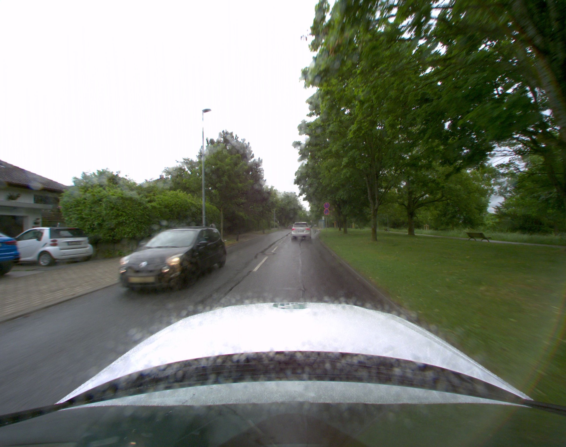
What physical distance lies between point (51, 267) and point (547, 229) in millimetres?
44899

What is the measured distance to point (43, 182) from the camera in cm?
2013

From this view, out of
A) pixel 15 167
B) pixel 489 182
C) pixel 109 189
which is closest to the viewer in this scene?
pixel 109 189

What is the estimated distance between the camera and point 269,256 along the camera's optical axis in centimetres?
978

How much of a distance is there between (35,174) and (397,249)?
32.2 metres

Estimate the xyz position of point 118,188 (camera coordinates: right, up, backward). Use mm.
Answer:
(-9101, 1786, -11458)

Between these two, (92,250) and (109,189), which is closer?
(92,250)

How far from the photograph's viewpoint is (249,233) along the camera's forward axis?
29910mm

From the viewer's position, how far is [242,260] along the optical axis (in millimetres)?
8589

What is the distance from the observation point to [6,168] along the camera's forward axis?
1874 centimetres

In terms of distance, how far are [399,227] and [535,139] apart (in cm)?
4846

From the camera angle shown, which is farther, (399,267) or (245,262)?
(245,262)

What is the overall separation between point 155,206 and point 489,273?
45.6ft

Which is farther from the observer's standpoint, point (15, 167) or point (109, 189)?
point (15, 167)

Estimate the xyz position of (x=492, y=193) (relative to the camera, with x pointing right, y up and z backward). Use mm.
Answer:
(13726, 1920, -14153)

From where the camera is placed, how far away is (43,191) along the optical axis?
19.9 m

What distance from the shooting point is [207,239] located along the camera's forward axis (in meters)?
6.53

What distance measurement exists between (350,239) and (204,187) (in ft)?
35.5

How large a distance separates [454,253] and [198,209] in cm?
1630

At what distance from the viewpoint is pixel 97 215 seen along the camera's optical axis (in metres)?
10.3

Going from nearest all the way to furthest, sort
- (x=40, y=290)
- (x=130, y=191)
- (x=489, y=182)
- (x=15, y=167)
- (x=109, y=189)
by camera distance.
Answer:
(x=40, y=290) < (x=109, y=189) < (x=130, y=191) < (x=489, y=182) < (x=15, y=167)

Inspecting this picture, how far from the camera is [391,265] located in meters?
6.15

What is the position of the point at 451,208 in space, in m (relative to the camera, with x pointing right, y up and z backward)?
(22.73, 1.80, -29.32)
